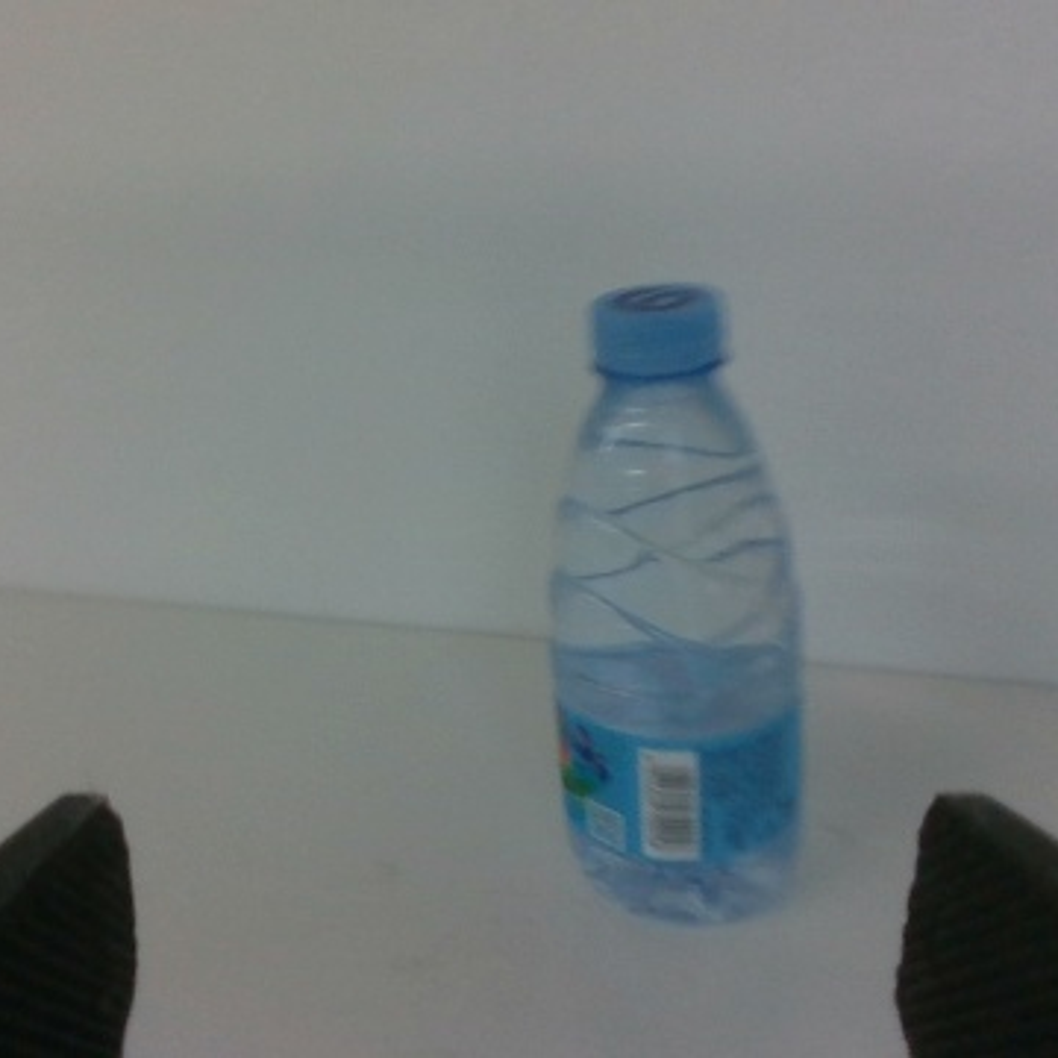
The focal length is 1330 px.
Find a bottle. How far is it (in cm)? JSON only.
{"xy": [671, 577], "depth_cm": 31.9}
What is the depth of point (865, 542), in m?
0.454
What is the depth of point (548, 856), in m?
0.397
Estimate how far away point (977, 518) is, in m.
0.438
